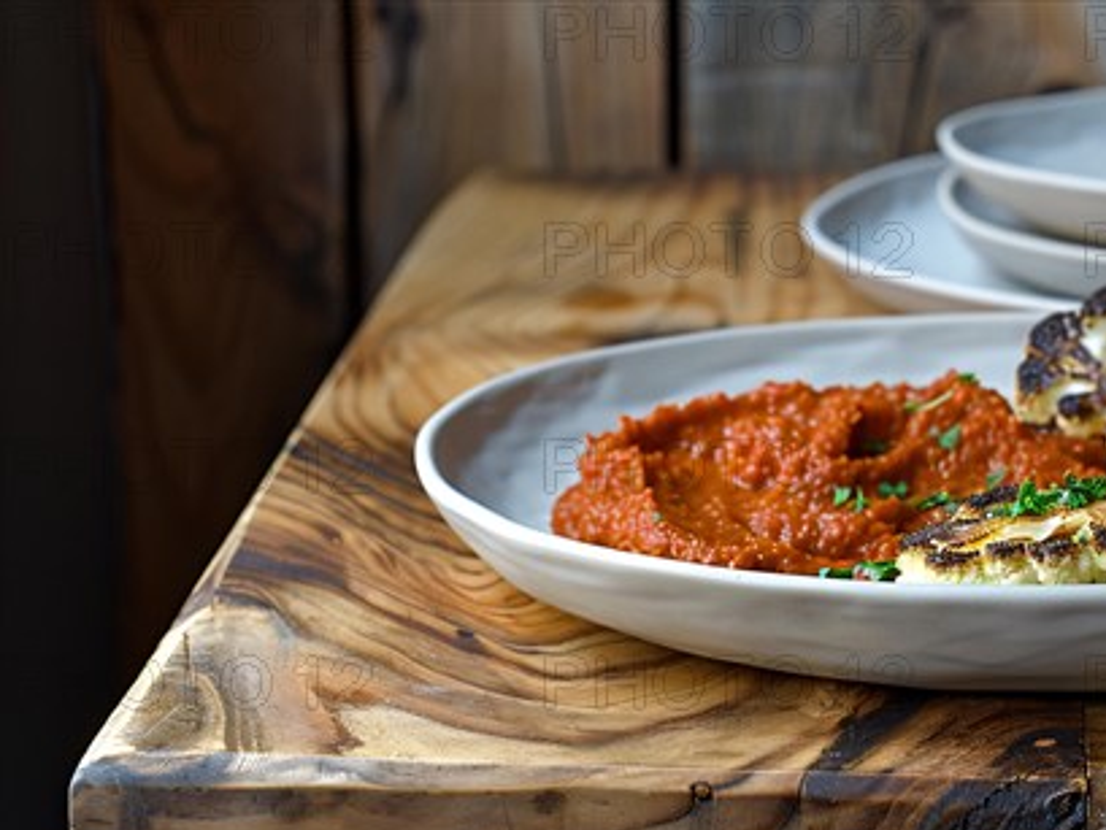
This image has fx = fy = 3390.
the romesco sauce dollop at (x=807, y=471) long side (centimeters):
13.5
